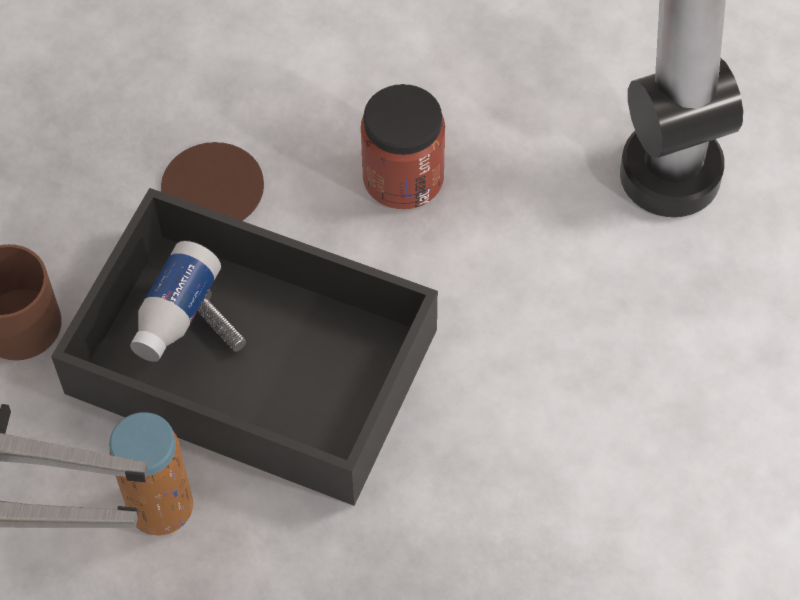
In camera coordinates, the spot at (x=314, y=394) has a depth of 176 centimetres.
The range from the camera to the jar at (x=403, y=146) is 177 centimetres.
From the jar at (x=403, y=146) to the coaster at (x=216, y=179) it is 22 centimetres.
